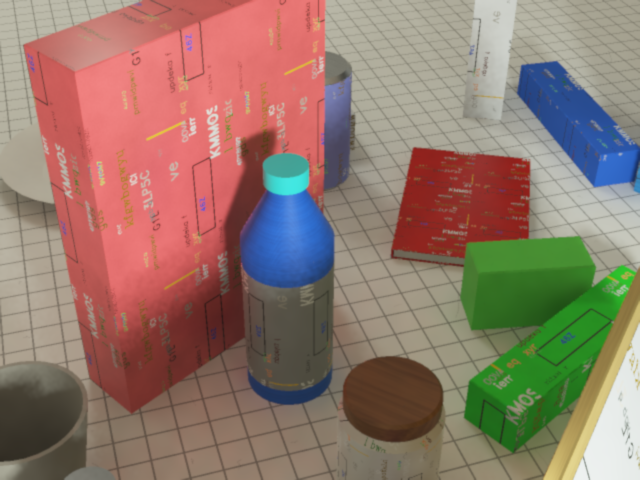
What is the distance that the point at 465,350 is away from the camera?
0.754m

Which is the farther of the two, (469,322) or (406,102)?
(406,102)

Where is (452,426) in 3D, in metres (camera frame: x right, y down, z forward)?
(0.096, 0.135, 0.691)

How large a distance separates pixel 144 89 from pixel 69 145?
5.6 cm

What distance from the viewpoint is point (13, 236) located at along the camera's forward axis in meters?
0.869

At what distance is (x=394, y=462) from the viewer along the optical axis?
570 millimetres

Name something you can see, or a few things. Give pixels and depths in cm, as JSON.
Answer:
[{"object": "book", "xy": [460, 204], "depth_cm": 89.4}, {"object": "box", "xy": [579, 124], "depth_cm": 96.0}]

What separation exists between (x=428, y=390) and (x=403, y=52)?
0.674 m

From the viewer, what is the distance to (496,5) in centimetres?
96.3

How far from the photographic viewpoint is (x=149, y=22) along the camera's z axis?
58.2 centimetres

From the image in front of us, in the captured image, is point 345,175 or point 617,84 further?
point 617,84

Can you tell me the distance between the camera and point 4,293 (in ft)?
2.643

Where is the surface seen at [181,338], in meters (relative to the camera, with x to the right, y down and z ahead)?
(-0.102, 0.073, 0.703)

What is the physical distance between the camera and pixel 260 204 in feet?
2.074

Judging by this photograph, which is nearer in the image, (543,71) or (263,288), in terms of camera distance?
(263,288)

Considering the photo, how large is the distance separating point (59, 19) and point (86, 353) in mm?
672

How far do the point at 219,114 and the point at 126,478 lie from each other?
0.838 feet

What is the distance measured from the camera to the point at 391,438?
561mm
